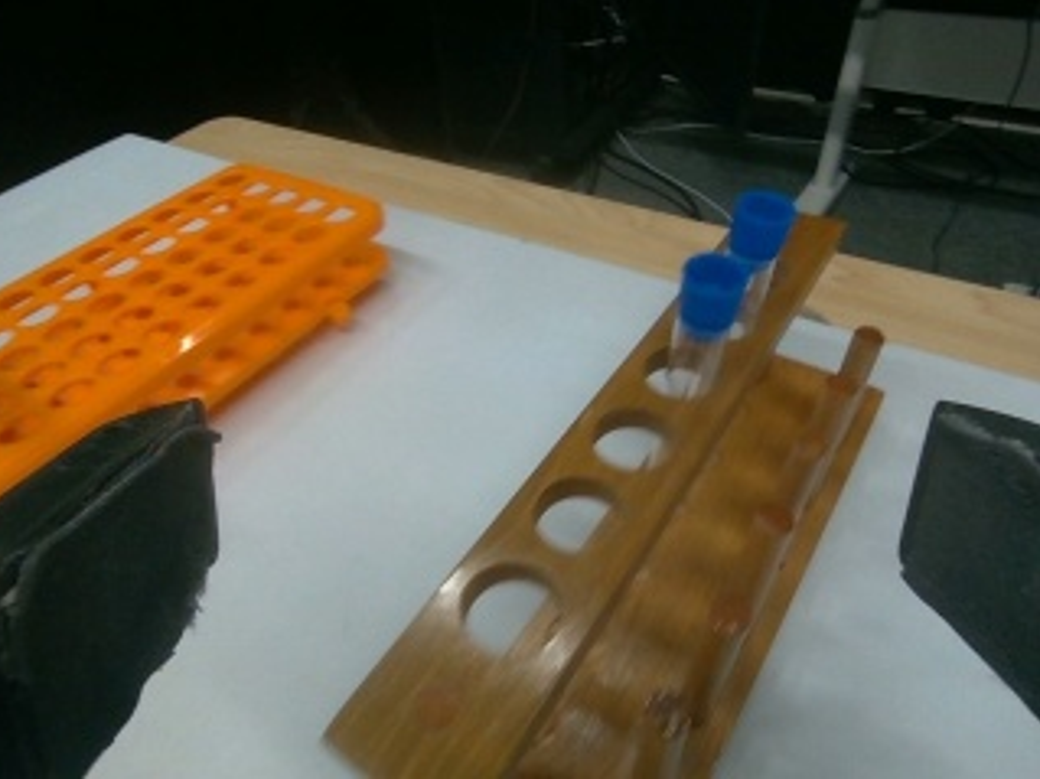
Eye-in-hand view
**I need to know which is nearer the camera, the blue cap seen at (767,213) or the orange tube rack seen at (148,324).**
the blue cap

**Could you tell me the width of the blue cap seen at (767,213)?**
1.5 cm

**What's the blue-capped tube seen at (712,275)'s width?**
1.3 cm

